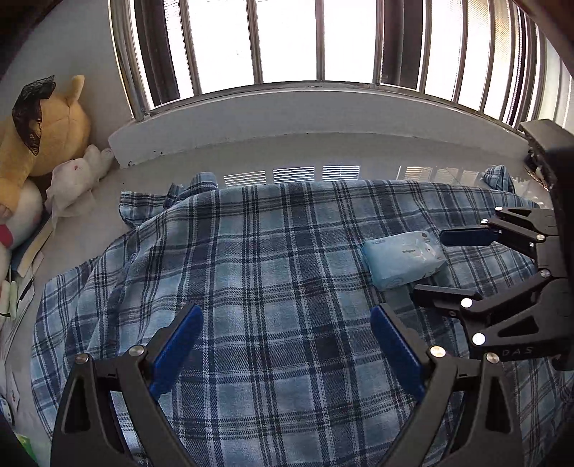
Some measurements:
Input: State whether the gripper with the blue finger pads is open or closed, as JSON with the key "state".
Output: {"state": "open"}
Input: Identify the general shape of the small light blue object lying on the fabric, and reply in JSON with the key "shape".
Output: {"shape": "roughly rectangular with rounded corners"}
Input: Depth to the spot at pixel (128, 318), please.
Output: The depth is 14.8 cm.
Input: How far is the spot at pixel (119, 165) located from the white sill at (305, 115)?
Output: About 42.6 cm, straight-line.
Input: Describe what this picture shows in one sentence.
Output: A black gripper with blue pads on its fingers is over a blue plaid cloth spread in front of a barred window, while another black gripper on the right is beside a small light blue object and plush toys sit at the left.
Input: In terms of distance from the camera, does the white sill at (305, 115) exceed the spot at pixel (182, 215)? True or false?
Output: True.
